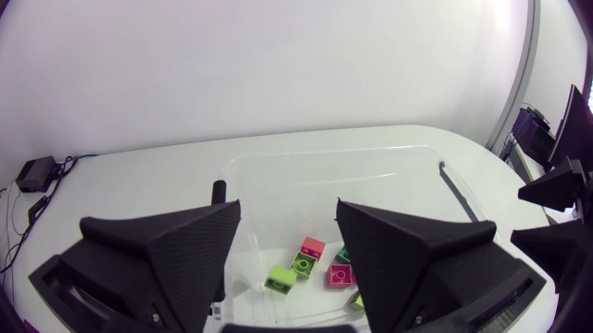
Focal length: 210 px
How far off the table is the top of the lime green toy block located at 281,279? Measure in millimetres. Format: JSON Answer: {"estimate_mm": 76}
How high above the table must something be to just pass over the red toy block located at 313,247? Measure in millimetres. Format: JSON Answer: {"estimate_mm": 36}
